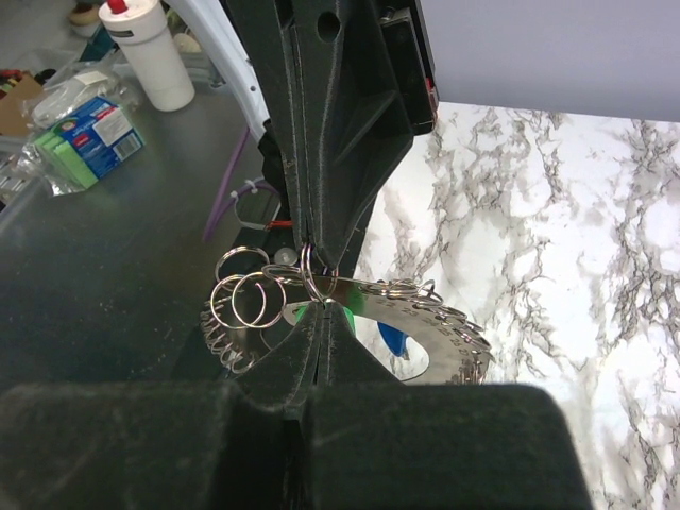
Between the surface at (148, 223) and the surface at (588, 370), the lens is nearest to the surface at (588, 370).
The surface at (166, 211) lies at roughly 58.5 cm from the camera.
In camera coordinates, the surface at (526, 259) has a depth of 48.8 cm.
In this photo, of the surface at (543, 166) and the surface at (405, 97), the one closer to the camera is the surface at (405, 97).
